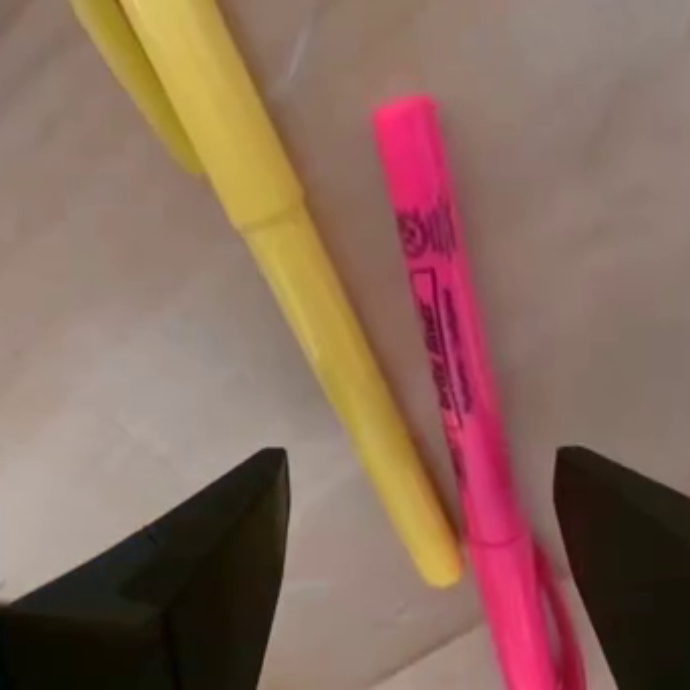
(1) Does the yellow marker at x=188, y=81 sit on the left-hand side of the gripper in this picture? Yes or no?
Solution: yes
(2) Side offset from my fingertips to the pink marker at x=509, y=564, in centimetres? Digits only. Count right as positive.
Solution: +1.5
